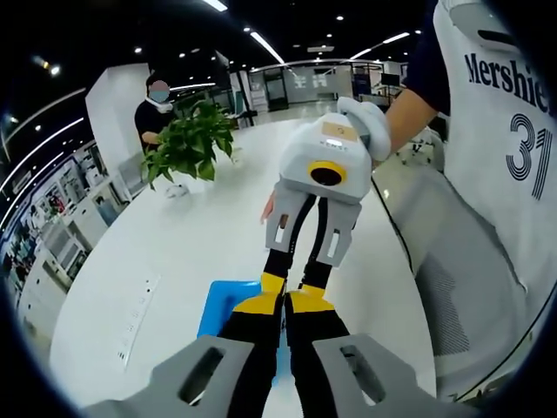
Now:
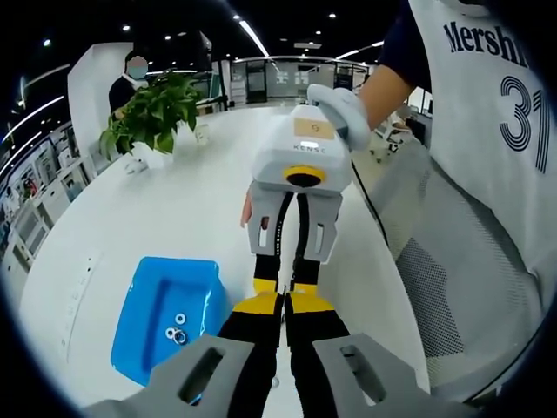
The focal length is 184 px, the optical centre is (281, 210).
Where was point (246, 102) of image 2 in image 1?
[268, 110]
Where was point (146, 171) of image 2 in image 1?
[187, 195]
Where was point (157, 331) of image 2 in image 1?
hidden
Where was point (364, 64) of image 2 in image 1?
[378, 61]
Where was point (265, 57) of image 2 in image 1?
[281, 64]
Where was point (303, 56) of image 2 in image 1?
[318, 59]
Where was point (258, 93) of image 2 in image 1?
[279, 100]
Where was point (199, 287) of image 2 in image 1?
hidden
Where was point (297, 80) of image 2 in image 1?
[315, 83]
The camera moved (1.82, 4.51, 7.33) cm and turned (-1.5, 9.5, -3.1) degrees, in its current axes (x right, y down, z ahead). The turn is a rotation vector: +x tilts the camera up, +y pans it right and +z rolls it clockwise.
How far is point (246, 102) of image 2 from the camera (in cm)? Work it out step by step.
In image 1: (268, 110)
Lens distortion: too large to triangulate
Depth ≈ 559.8 cm
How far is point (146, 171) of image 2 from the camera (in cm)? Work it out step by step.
In image 1: (187, 195)
Lens distortion: too large to triangulate
Depth ≈ 55.7 cm
